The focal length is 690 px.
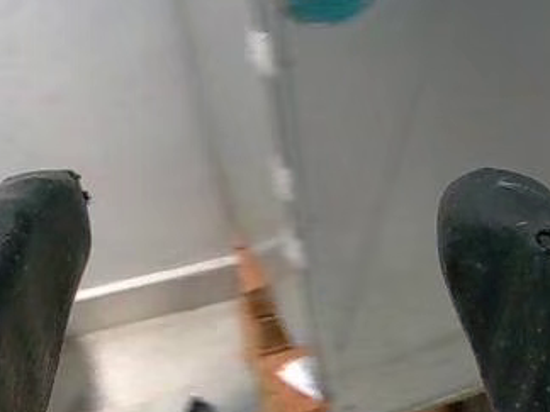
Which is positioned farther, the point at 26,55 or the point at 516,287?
the point at 26,55

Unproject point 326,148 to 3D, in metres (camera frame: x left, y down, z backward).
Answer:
(-0.040, -0.045, -0.542)

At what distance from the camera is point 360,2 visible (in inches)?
18.98

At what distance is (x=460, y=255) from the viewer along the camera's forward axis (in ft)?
0.313

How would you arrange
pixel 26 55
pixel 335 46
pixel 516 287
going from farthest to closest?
pixel 26 55
pixel 335 46
pixel 516 287

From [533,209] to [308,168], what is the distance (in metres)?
0.466

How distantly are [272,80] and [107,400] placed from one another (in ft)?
2.451

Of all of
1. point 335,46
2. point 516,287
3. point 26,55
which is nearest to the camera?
point 516,287

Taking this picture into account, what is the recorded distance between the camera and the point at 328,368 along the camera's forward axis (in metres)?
0.690

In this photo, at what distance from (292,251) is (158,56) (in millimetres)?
476

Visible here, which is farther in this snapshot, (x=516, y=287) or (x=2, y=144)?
(x=2, y=144)

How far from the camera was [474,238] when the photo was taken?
0.296 ft

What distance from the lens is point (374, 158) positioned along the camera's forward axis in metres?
0.560

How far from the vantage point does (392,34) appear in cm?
50.3

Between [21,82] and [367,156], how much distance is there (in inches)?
23.60

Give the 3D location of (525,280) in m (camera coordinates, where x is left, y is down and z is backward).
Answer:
(-0.028, 0.008, -0.079)

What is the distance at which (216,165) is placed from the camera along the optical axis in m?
1.081

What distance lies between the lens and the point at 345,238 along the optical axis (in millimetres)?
596

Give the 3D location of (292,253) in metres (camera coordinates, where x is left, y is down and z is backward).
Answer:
(-0.015, 0.042, -0.623)

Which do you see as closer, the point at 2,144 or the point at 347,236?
the point at 347,236

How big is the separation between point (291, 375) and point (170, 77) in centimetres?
45.7

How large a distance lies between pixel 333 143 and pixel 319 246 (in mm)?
101

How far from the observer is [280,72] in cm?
50.2
